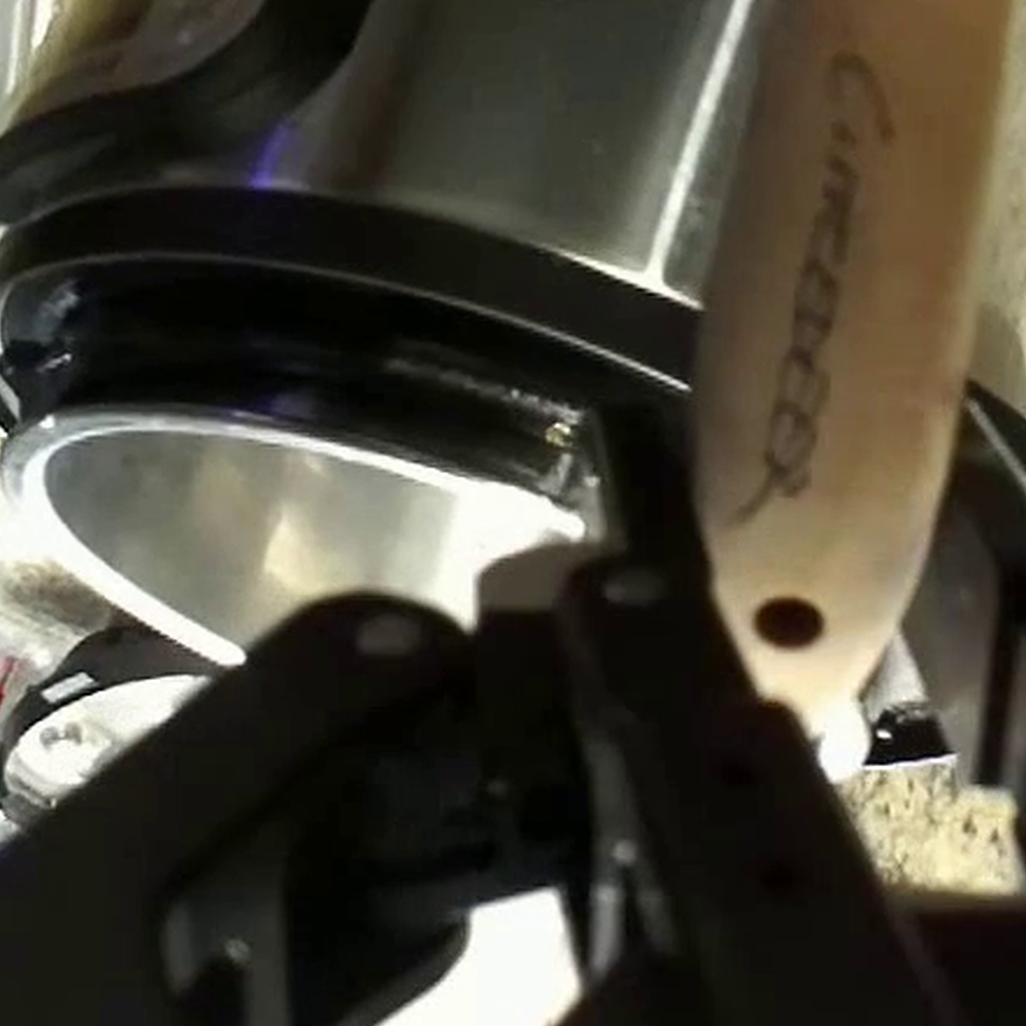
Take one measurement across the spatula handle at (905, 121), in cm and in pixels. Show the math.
True size ≈ 2.1 cm
Endpoints: (753, 101), (995, 134)
Size in the image = √((995 - 753)² + (134 - 101)²) = 244 px
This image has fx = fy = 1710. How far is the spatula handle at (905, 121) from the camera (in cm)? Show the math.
Distance from the camera = focal length · true size / size in the image = 1710 · 2.1 / 244 = 14.7 cm
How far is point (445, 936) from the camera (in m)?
0.124
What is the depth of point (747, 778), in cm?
9.7
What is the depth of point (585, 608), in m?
0.124
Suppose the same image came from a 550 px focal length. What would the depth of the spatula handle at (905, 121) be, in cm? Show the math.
Distance from the camera = focal length · true size / size in the image = 550 · 2.1 / 244 = 4.7 cm
